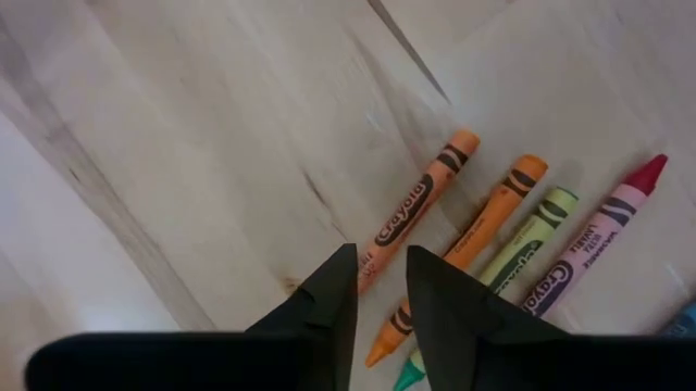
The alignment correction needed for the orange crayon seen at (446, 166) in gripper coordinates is 21 millimeters right and 26 millimeters up.
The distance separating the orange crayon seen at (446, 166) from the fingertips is 37 millimeters.
